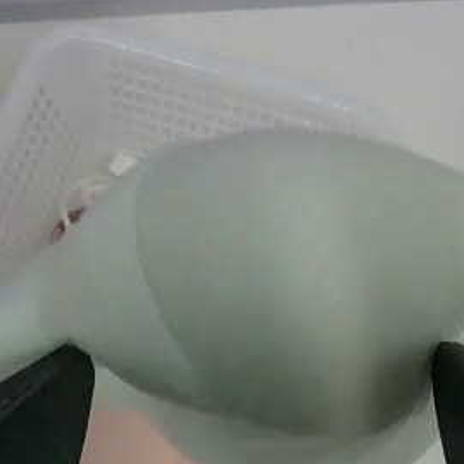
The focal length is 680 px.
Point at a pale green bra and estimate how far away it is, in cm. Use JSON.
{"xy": [282, 307], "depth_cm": 13.7}
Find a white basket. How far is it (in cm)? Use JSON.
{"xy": [25, 204], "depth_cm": 47.5}
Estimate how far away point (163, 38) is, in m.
0.602
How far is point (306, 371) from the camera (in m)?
0.139
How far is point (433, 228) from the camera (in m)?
0.149
